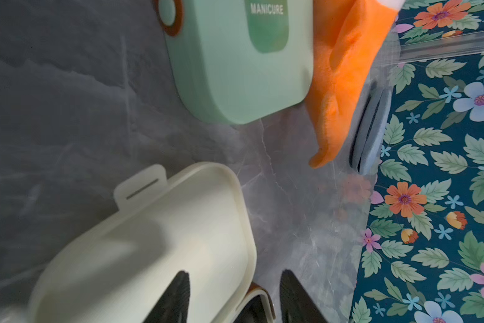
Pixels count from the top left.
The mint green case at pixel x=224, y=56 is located 9.8 centimetres from the end effector's fingertips.
